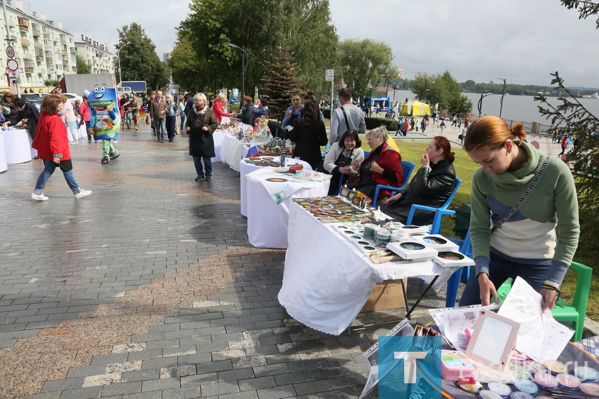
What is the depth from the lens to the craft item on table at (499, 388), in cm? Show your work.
Edges: (488, 382), (509, 394)
Actual span across the view ≈ 9.5 cm
Span in the image = √((509 − 488)² + (394 − 382)²) = 24 px
Focal length ≈ 420 px
Distance from the camera = focal length × actual span / span in the image = 420 × 9.5 / 24 = 166.2 cm
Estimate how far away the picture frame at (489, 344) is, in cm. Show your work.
Edges: (504, 316), (484, 365)
Actual span across the view ≈ 21.8 cm
Span in the image = √((504 − 484)² + (365 − 316)²) = 53 px
Distance from the camera = focal length × actual span / span in the image = 420 × 21.8 / 53 = 172.8 cm
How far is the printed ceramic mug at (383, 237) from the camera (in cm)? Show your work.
Edges: (382, 227), (382, 247)
Actual span across the view ≈ 14.5 cm
Span in the image = 247 − 227 = 20 px
Distance from the camera = focal length × actual span / span in the image = 420 × 14.5 / 20 = 304.5 cm
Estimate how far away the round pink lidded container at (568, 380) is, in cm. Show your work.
Edges: (556, 378), (580, 384)
Actual span across the view ≈ 9.7 cm
Span in the image = √((580 − 556)² + (384 − 378)²) = 25 px
Distance from the camera = focal length × actual span / span in the image = 420 × 9.7 / 25 = 163.0 cm
